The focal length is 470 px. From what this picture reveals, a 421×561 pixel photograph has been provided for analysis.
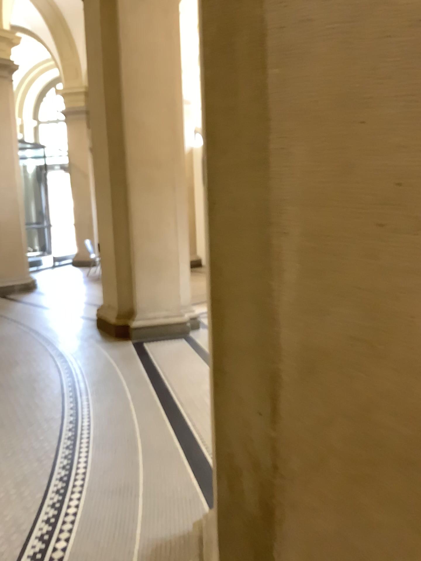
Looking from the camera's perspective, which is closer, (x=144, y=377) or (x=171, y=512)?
(x=171, y=512)

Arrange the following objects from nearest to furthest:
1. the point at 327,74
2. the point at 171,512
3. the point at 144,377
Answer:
the point at 327,74, the point at 171,512, the point at 144,377

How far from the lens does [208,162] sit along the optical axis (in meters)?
1.23

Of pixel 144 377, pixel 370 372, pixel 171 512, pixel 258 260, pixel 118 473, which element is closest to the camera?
pixel 370 372

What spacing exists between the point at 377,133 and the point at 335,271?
0.88 ft

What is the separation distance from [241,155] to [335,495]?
2.57ft

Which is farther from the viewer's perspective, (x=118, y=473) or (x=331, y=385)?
(x=118, y=473)

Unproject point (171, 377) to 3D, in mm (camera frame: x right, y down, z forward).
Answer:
(-355, 864, 4172)

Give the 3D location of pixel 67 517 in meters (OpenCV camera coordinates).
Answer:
(-0.70, 1.16, 2.31)

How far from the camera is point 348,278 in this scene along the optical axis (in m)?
0.92

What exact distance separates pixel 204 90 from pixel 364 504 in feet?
3.32

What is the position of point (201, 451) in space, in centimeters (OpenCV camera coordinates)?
(-6, 105, 287)

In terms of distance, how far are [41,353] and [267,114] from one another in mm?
4350

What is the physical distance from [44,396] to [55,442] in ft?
2.69

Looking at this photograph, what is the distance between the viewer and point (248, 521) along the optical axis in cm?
127

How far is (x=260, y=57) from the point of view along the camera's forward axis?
108 centimetres

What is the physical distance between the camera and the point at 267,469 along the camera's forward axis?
1.23 metres

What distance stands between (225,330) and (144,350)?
3.82 m

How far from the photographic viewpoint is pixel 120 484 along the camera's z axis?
2.56 m

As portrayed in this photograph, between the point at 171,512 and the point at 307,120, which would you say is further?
the point at 171,512

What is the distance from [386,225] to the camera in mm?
893

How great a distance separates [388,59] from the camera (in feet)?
2.79

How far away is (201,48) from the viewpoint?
3.77ft
